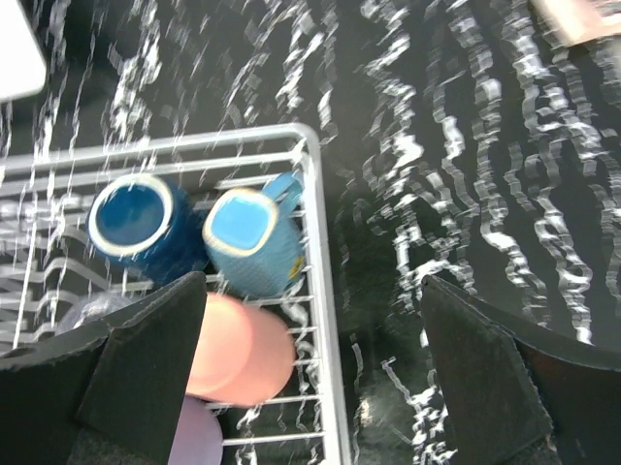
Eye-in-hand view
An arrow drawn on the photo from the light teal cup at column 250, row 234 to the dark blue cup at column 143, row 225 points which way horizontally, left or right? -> left
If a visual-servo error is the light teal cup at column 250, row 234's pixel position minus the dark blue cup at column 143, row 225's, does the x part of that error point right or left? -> right
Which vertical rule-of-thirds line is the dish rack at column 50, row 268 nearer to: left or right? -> left
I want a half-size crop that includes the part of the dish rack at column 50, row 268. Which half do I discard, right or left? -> right
